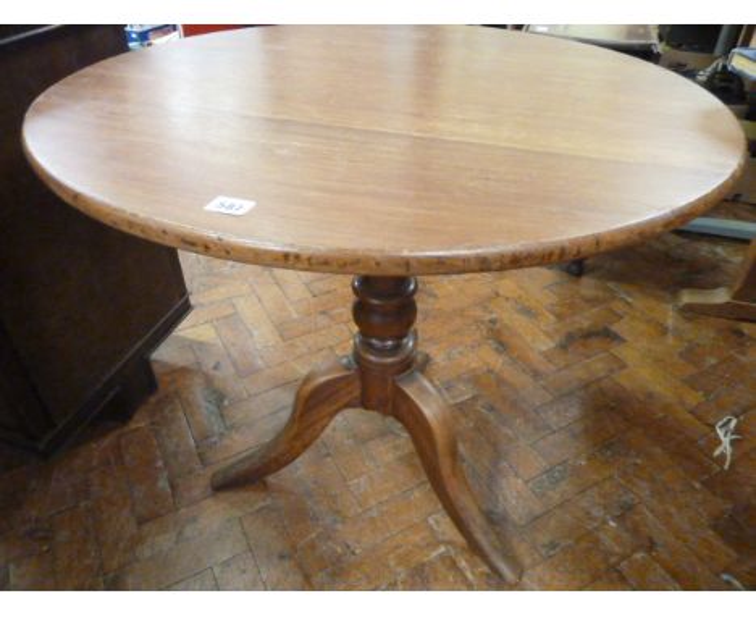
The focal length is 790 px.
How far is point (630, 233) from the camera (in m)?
0.788
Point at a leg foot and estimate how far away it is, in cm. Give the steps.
Pixel: (448, 469)
Edges: (401, 375), (509, 582)
Size in the image = √((509 − 401)² + (582 − 375)²) = 233 px
Physical size ≈ 35.2 cm
Distance from the camera = focal length × physical size ÷ size in the image = 790 × 35.2 ÷ 233 = 119.3 cm
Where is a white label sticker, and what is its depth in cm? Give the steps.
Pixel: (230, 205)
Edges: (205, 205), (254, 205)
Size in the image = 254 − 205 = 49 px
Physical size ≈ 4.9 cm
Distance from the camera = focal length × physical size ÷ size in the image = 790 × 4.9 ÷ 49 = 79.0 cm
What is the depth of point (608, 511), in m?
1.311
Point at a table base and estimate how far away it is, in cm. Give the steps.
Pixel: (390, 396)
Edges: (354, 280), (516, 580)
Size in the image = √((516 − 354)² + (580 − 280)²) = 341 px
Physical size ≈ 51.2 cm
Distance from the camera = focal length × physical size ÷ size in the image = 790 × 51.2 ÷ 341 = 118.6 cm
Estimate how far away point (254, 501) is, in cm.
132.4
